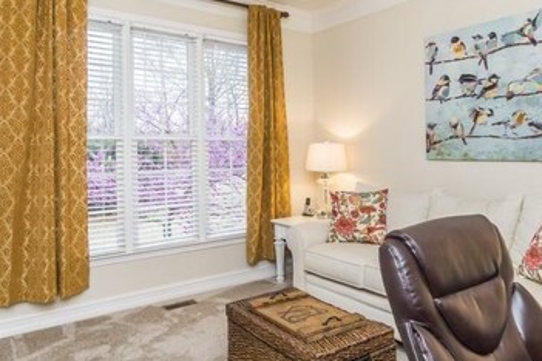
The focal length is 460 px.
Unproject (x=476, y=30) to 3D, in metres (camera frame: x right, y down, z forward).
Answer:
(1.46, -1.07, 3.11)

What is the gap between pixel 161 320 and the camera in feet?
11.2

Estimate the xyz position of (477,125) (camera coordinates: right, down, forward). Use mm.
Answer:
(1474, -392, 3165)

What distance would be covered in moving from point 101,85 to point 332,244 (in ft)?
6.98

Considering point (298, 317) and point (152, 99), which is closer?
point (298, 317)

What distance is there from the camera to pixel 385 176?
397 cm

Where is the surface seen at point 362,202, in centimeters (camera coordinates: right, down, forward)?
(71, 17, 351)

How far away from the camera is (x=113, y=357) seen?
2848 millimetres

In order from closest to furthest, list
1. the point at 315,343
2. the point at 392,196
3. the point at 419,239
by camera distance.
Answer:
the point at 419,239 → the point at 315,343 → the point at 392,196

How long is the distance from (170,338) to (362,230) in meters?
1.52

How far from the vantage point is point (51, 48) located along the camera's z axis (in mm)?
3156

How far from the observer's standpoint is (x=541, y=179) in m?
2.87

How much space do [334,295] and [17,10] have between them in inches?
113

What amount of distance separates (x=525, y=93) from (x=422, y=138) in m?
0.89

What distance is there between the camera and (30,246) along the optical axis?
10.5 feet

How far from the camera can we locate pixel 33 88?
3123 millimetres

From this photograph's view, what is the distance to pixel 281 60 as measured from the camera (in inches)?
169

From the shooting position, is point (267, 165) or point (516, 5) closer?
point (516, 5)

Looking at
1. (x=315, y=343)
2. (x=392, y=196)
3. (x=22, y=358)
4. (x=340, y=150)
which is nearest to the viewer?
(x=315, y=343)

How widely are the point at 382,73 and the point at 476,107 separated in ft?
3.25

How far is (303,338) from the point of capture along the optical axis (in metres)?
1.94

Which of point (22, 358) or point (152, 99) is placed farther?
point (152, 99)

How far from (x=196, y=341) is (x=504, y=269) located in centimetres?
215
